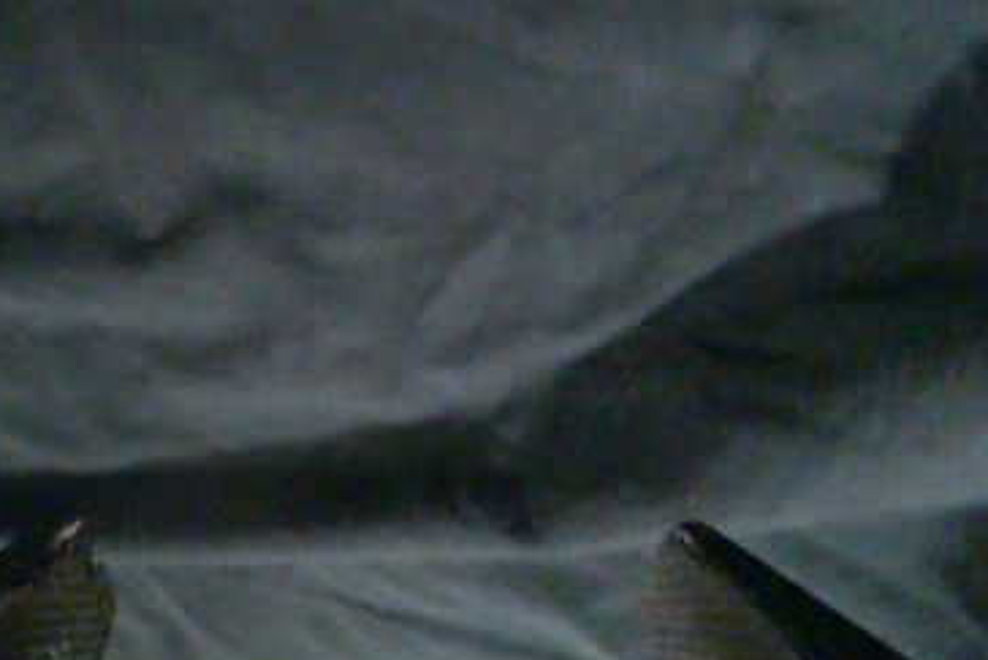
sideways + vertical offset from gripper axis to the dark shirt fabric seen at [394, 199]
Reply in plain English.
0.4 centimetres to the right and 1.4 centimetres up to line up with the dark shirt fabric seen at [394, 199].
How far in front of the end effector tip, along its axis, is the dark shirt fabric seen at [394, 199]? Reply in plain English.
Still 9.8 centimetres.
